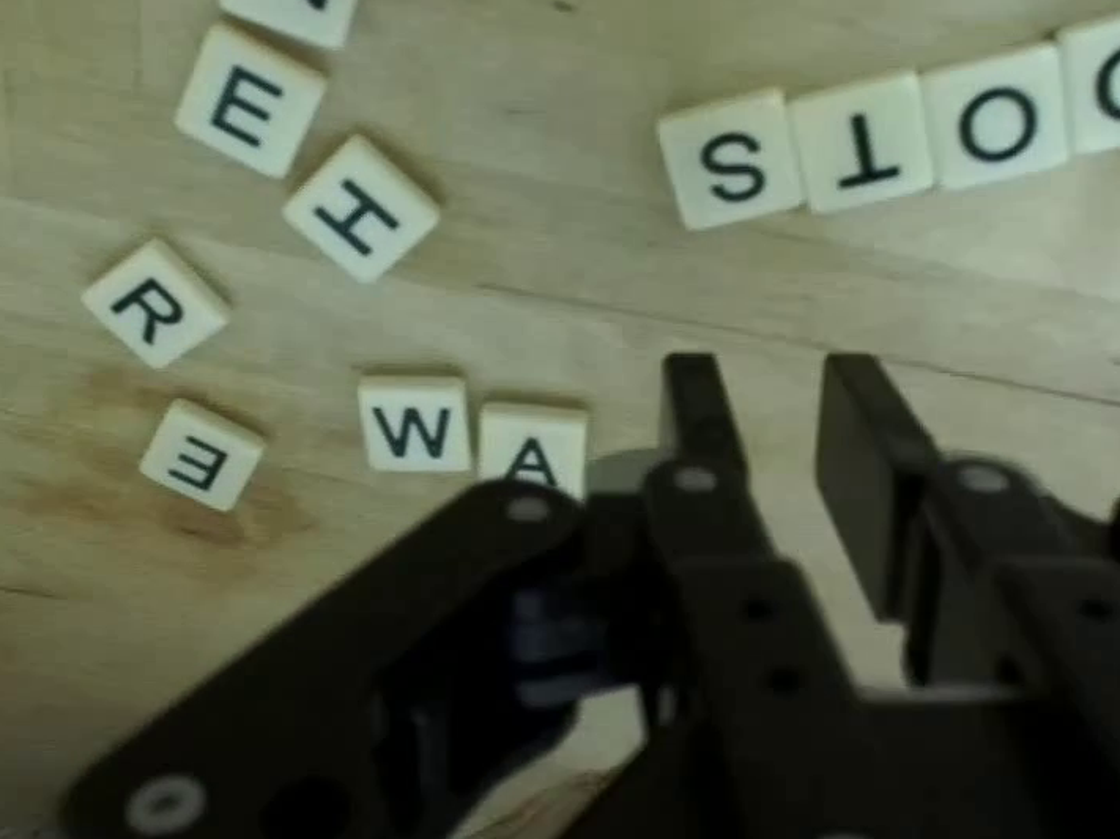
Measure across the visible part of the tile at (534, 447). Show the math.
True size ~ 1.9 cm
Endpoints: (478, 442), (587, 453)
Size in the image = sqrt((587 - 478)**2 + (453 - 442)**2) = 110 px
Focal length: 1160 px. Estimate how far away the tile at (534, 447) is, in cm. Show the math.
Distance from the camera = focal length * true size / size in the image = 1160 * 1.9 / 110 = 20.0 cm
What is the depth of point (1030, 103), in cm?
16.3
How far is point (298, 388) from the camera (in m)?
0.207
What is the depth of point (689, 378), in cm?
15.7
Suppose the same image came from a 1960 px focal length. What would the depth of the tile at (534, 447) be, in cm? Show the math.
Distance from the camera = focal length * true size / size in the image = 1960 * 1.9 / 110 = 33.9 cm
